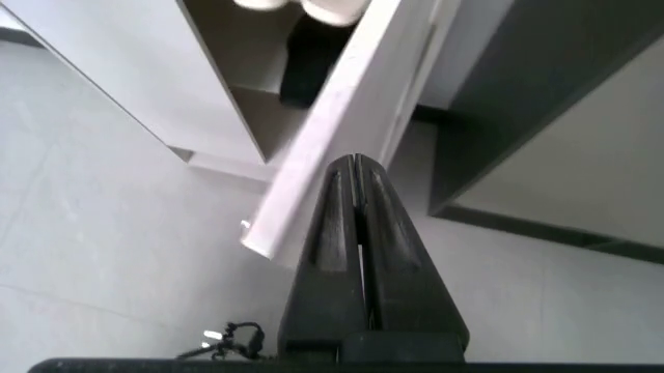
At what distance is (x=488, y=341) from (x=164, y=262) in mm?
877

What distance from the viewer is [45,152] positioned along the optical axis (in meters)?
0.987

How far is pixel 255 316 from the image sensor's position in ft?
2.913

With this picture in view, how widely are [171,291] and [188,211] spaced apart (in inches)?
8.38

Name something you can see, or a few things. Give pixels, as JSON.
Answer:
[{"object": "cabinet door", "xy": [342, 123]}]

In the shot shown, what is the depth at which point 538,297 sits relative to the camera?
902 millimetres

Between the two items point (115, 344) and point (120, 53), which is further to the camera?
point (115, 344)

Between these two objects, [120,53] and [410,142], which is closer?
[120,53]

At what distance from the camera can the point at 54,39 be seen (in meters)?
0.531

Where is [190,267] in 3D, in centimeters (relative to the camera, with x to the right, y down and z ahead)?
(-36.7, 21.7, 90.1)

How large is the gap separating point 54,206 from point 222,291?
541mm

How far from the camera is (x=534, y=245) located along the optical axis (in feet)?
3.109

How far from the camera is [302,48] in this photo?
61.9 cm

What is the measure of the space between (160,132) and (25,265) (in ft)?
1.767

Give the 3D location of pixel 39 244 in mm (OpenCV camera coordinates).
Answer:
(-785, 158, 922)

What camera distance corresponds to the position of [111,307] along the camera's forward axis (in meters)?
0.881

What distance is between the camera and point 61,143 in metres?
0.993
